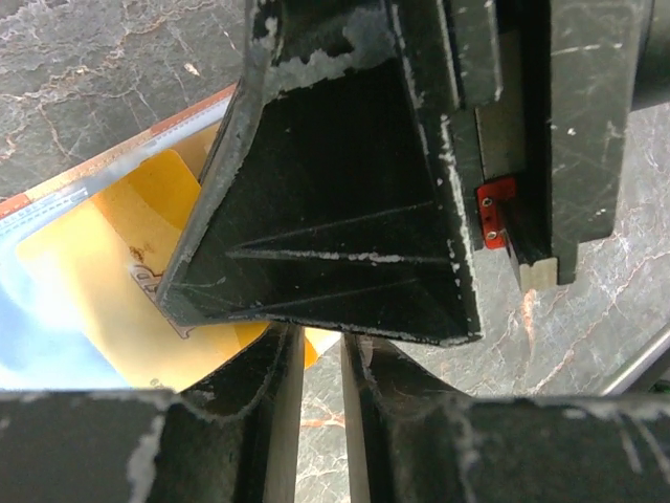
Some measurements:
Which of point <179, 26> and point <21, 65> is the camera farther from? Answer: point <179, 26>
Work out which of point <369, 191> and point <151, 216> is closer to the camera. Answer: point <369, 191>
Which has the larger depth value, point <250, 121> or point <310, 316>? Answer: point <310, 316>
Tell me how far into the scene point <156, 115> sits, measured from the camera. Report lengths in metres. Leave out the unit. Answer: 0.156
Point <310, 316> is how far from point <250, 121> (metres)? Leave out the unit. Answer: 0.051
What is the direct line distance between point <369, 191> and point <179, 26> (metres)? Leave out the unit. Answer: 0.120
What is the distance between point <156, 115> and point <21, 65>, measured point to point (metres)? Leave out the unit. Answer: 0.041
